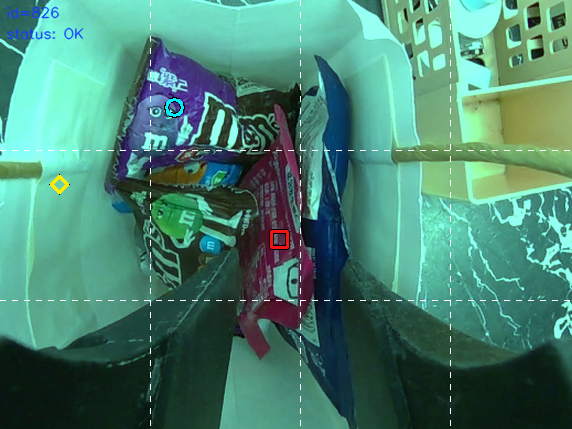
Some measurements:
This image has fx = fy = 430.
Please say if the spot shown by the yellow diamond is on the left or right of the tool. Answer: left
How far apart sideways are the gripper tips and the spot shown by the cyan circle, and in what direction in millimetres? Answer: left: 43 mm
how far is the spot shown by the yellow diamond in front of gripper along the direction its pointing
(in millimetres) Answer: 9 mm
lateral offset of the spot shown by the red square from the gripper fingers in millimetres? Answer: left: 4 mm
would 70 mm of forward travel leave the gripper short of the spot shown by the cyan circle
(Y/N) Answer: N
